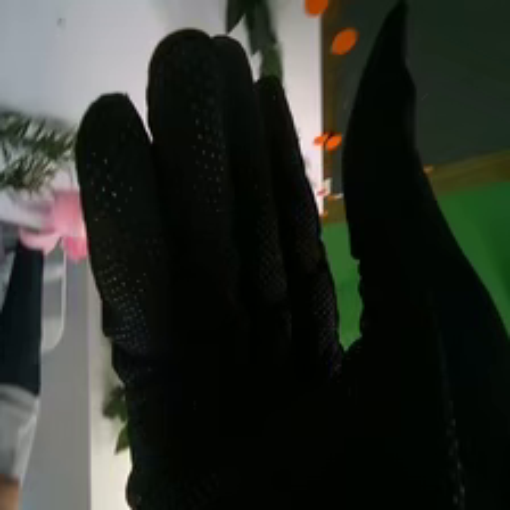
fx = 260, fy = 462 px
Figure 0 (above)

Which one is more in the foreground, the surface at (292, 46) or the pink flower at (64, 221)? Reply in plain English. Between the surface at (292, 46) and the pink flower at (64, 221), the one that comes first in depth is the surface at (292, 46).
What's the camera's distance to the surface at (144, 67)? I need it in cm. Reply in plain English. From the look of it, the surface at (144, 67) is 13.9 centimeters from the camera.
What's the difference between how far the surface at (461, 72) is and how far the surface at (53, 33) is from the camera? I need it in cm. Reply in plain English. Along the depth axis, the surface at (461, 72) lies beyond the surface at (53, 33) by 6.7 centimeters.
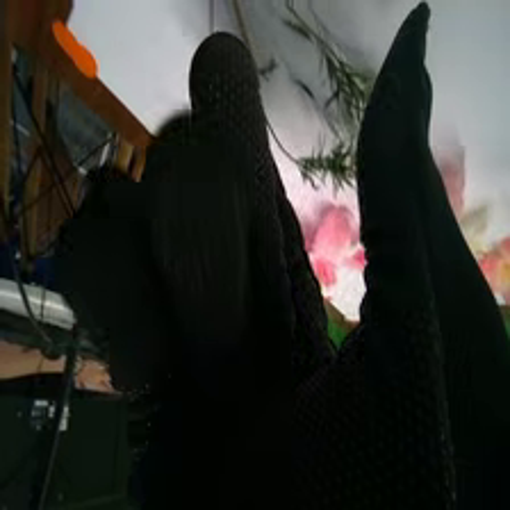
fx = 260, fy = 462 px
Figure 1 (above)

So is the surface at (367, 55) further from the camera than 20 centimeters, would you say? No
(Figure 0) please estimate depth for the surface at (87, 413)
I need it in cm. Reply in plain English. The image puts the surface at (87, 413) at a depth of 265.8 centimeters.
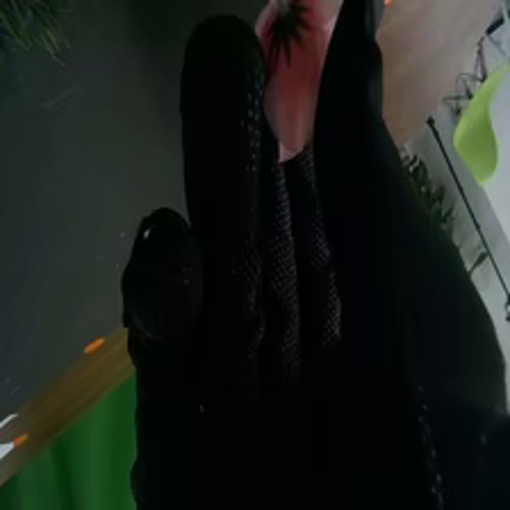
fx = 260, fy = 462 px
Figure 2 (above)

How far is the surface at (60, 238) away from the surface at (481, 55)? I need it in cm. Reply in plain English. Straight-line distance, the surface at (60, 238) to the surface at (481, 55): 295.3 centimeters.
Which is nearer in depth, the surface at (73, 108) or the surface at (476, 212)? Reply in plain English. From the camera's viewpoint, the closer of the surface at (73, 108) and the surface at (476, 212) is the surface at (73, 108).
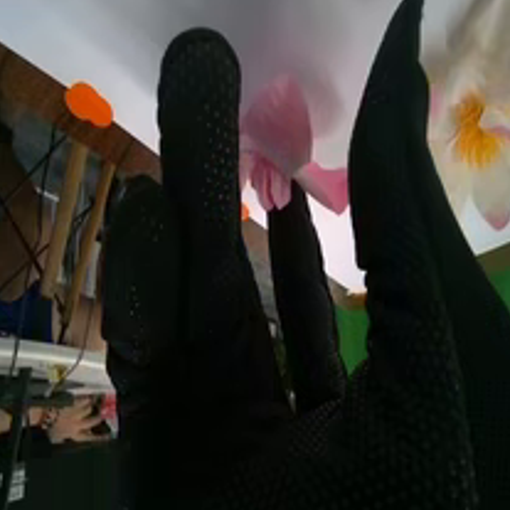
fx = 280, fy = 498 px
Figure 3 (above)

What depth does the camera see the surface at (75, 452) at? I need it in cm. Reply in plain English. The image puts the surface at (75, 452) at a depth of 63.4 centimeters.
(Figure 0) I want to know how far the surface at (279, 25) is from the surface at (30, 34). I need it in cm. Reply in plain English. The segment joining the surface at (279, 25) and the surface at (30, 34) has a length of 11.6 centimeters.
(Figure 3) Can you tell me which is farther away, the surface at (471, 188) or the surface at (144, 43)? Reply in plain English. Given the surface at (471, 188) and the surface at (144, 43), the farther one from the lens is the surface at (471, 188).
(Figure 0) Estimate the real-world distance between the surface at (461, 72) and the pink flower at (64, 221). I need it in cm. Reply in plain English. A string stretched from the surface at (461, 72) to the pink flower at (64, 221) would measure 33.3 centimeters.
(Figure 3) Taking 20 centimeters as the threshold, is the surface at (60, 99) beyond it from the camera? No
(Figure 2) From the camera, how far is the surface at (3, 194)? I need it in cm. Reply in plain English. From the look of it, the surface at (3, 194) is 12.4 centimeters from the camera.
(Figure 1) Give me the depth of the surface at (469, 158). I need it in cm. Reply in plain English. The depth of the surface at (469, 158) is 16.2 centimeters.
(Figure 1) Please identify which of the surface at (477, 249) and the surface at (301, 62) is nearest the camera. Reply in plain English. Measured from the camera, the closer of the surface at (477, 249) and the surface at (301, 62) is the surface at (301, 62).
